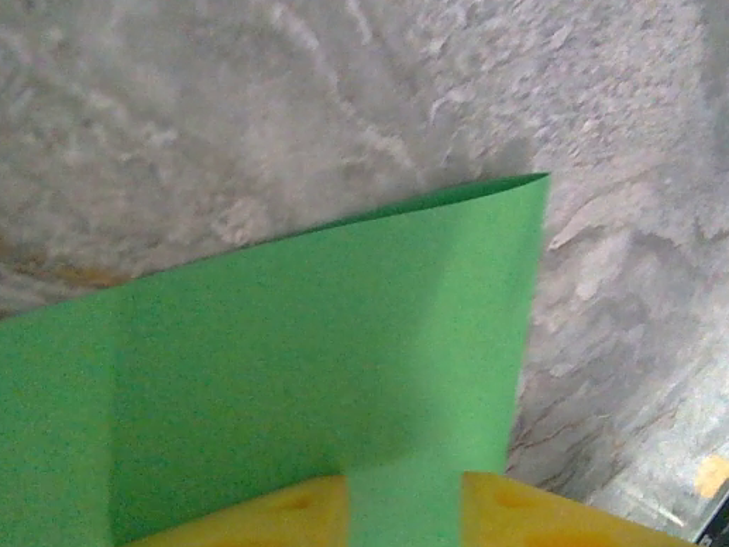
Between the surface at 415,523 and the surface at 106,75, the object deeper in the scene is the surface at 415,523.
Between the surface at 161,475 and the surface at 659,265, the object deeper in the scene is the surface at 659,265.
The camera is separated from the surface at 278,408 by 7.6 cm.
The direct distance between the surface at 659,265 and the surface at 415,523 works out to 10.1 cm.
Measured point to point, the surface at 161,475 and the surface at 497,205 are 6.5 cm apart.
The camera is separated from the surface at 528,506 by 7.4 cm.
The range from the camera to the surface at 497,205 is 9.3 cm.
